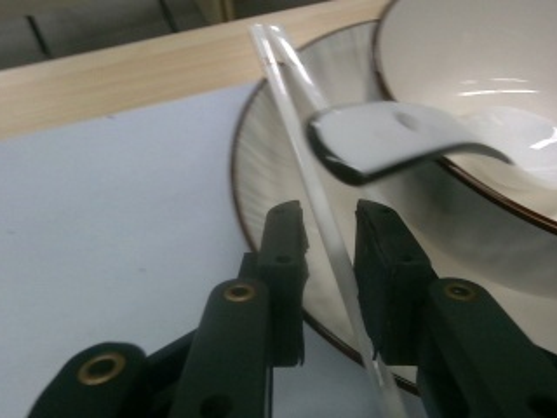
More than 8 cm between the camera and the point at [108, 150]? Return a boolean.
true

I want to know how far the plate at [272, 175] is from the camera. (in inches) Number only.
6.0

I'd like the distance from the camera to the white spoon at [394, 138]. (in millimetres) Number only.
68

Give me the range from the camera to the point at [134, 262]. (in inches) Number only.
6.0

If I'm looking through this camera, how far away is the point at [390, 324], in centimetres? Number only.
7.6

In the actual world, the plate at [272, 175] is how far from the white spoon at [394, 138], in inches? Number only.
3.5

